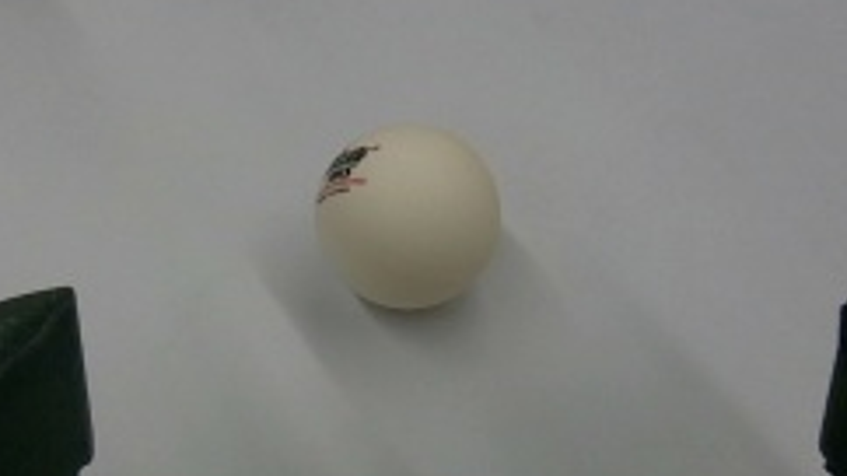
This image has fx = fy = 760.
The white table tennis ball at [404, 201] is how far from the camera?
0.15 meters.
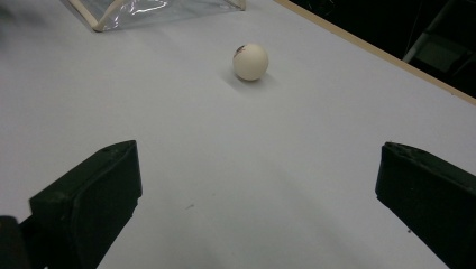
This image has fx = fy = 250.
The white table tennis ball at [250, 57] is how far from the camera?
0.25 meters.
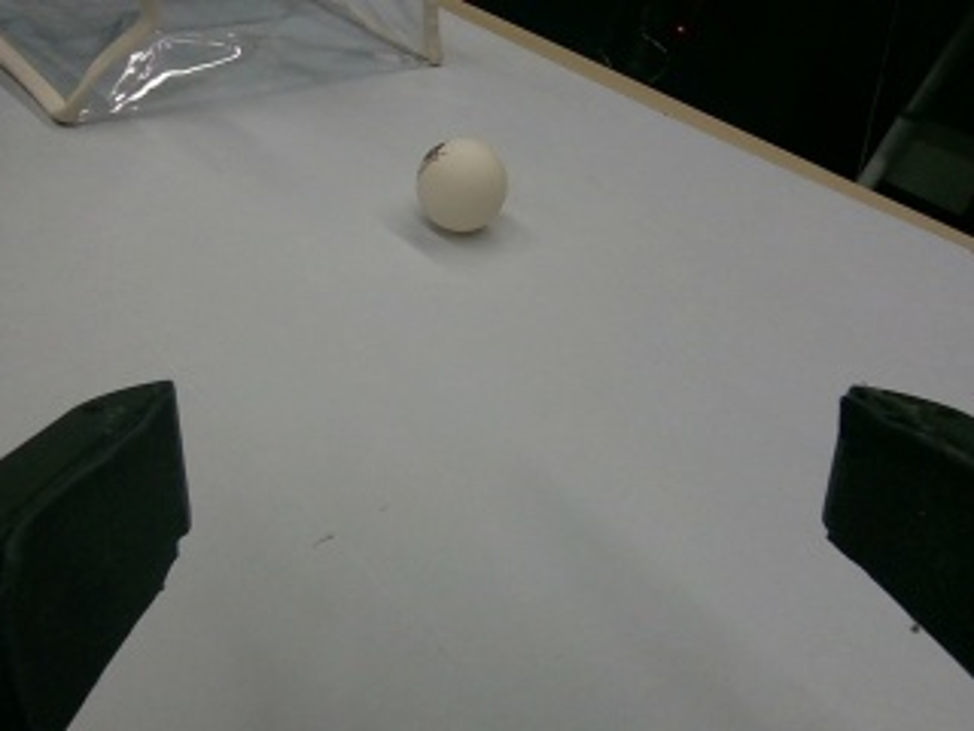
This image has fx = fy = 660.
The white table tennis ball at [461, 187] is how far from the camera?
0.27 meters.
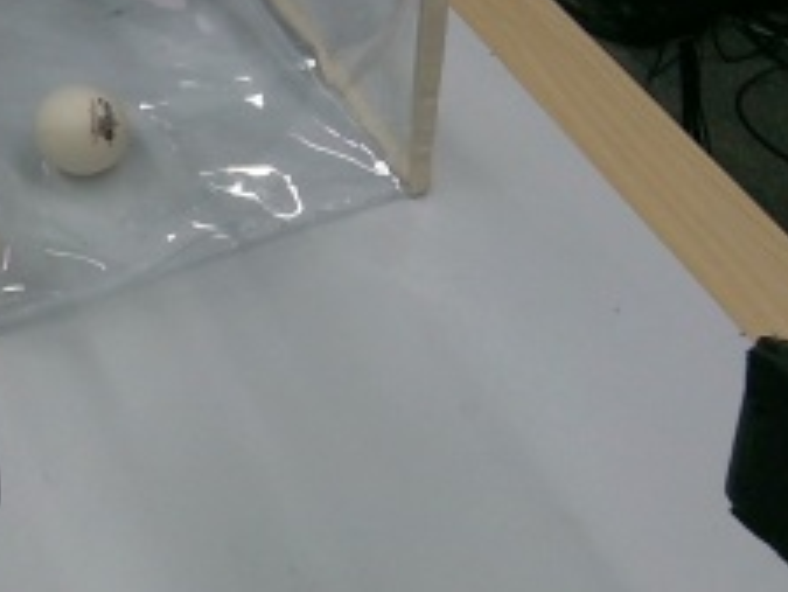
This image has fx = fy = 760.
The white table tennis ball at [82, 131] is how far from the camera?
0.33 meters.
